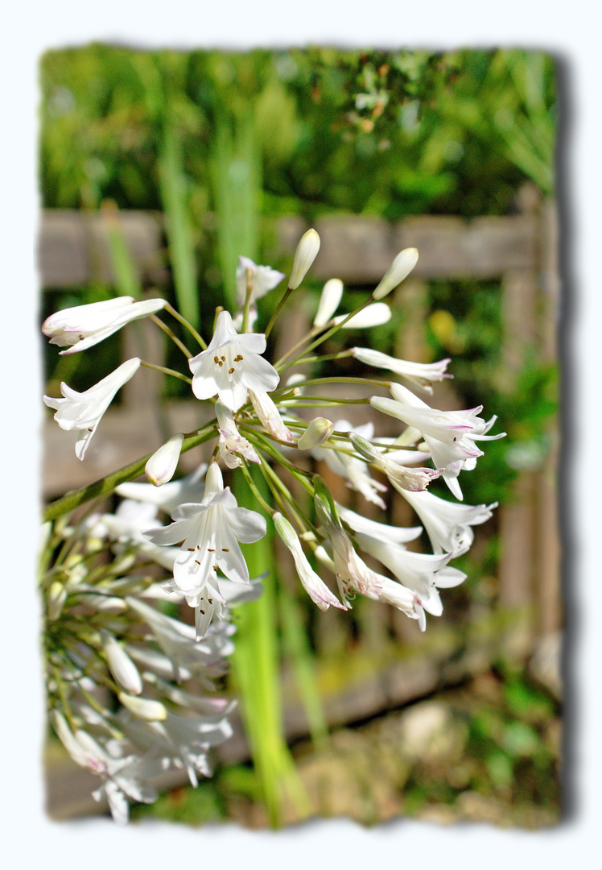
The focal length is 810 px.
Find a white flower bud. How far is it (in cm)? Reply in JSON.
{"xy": [121, 664], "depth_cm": 32.5}
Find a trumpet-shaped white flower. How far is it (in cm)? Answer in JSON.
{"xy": [208, 545], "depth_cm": 28.8}
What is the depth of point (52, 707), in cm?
35.1
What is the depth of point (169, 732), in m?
0.358
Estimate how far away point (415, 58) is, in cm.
46.5
